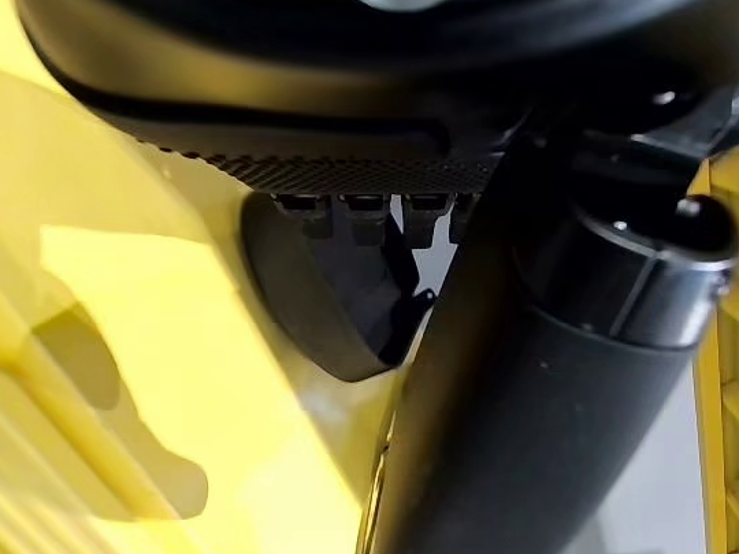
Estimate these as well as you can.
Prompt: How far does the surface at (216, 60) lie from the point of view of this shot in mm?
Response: About 52 millimetres from the camera.

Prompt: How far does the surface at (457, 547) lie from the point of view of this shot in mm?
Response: About 78 millimetres from the camera.

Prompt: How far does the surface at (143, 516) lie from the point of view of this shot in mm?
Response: About 138 millimetres from the camera.

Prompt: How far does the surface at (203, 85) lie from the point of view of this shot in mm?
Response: About 57 millimetres from the camera.

